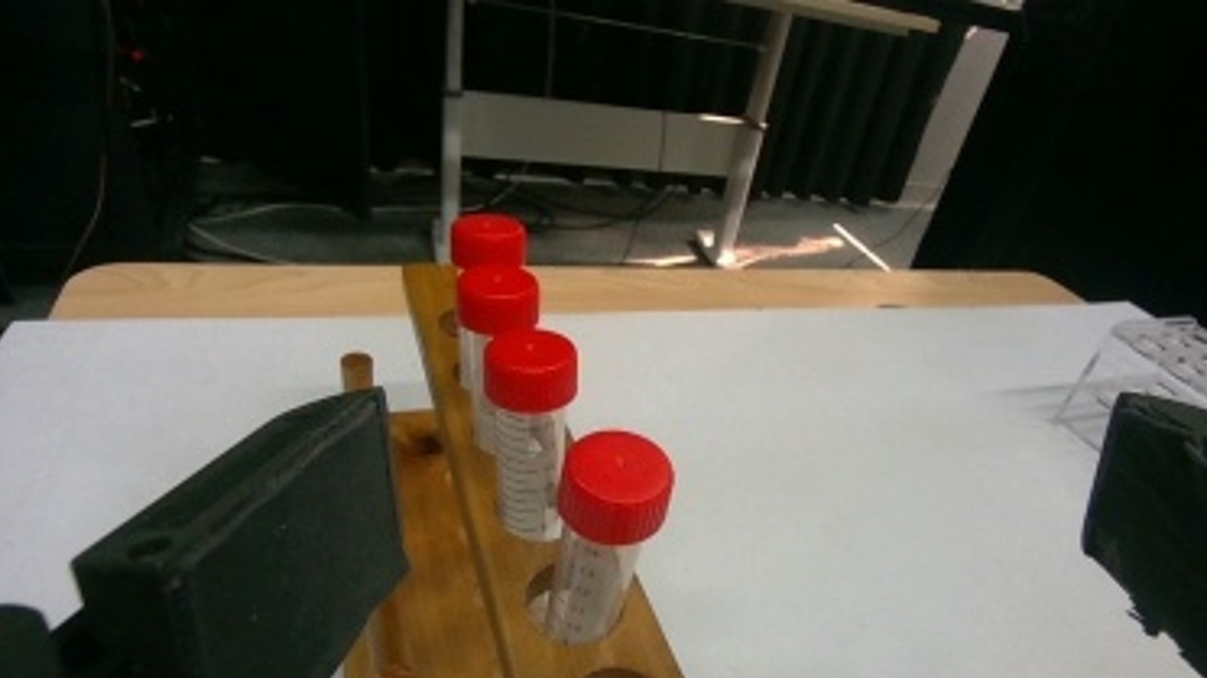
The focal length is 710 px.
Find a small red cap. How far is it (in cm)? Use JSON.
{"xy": [494, 287], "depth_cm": 17.5}
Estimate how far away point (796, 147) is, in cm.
239.5
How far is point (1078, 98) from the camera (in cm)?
132.8
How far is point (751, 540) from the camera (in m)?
0.307
